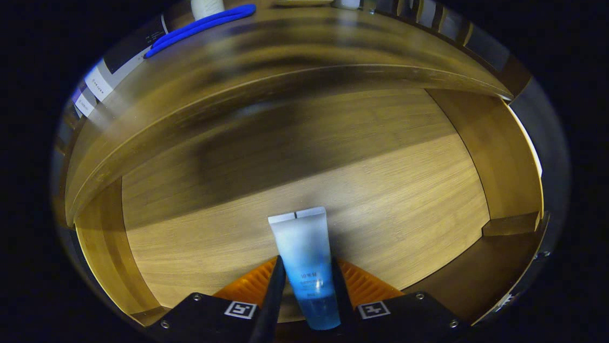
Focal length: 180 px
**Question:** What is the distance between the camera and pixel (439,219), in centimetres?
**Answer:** 13.3 cm

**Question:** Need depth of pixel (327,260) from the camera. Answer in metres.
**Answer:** 0.115 m

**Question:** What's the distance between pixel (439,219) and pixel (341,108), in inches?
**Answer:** 6.5 in

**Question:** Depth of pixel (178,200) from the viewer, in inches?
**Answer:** 6.0 in

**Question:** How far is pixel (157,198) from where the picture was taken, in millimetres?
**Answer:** 156 mm

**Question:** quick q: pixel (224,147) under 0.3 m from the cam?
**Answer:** yes

